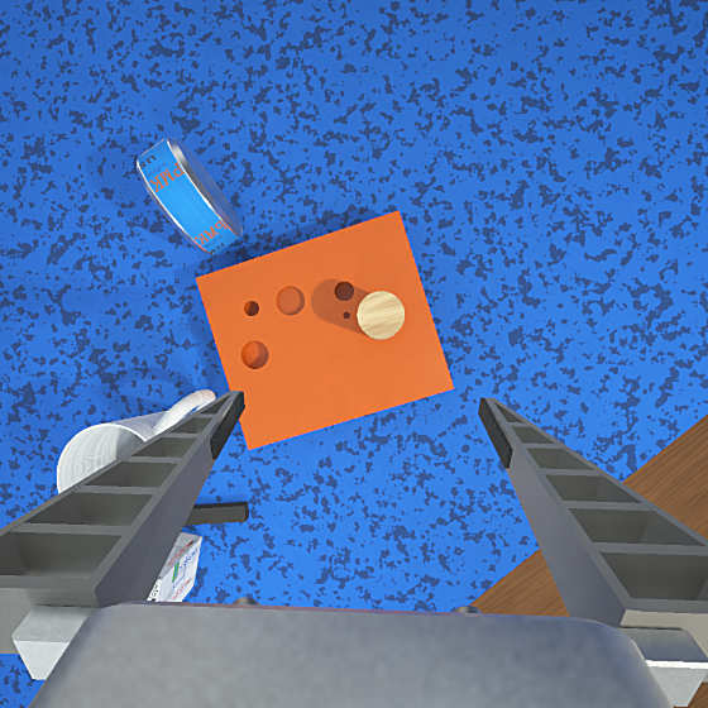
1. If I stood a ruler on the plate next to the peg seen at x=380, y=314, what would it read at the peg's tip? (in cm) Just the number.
4
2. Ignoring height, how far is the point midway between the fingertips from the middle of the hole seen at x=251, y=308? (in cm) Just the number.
11
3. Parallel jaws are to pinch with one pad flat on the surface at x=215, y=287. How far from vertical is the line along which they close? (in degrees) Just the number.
0
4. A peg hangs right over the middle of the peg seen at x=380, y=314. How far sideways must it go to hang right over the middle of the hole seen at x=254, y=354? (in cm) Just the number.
11
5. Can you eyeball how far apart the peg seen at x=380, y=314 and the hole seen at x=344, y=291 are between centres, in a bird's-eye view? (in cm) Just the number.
4
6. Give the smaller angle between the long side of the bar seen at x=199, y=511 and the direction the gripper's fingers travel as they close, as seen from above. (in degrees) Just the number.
6
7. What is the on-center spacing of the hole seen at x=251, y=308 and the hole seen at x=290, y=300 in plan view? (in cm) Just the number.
3
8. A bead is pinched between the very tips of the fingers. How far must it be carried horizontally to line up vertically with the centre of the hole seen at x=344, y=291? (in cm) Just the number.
7
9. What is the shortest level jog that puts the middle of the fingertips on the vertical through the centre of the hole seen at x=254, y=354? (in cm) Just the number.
10
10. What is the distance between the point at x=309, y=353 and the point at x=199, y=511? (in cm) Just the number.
18
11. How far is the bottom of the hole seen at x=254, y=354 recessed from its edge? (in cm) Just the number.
1
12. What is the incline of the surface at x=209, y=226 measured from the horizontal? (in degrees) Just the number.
60
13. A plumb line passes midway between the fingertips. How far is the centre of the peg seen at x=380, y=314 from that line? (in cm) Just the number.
4
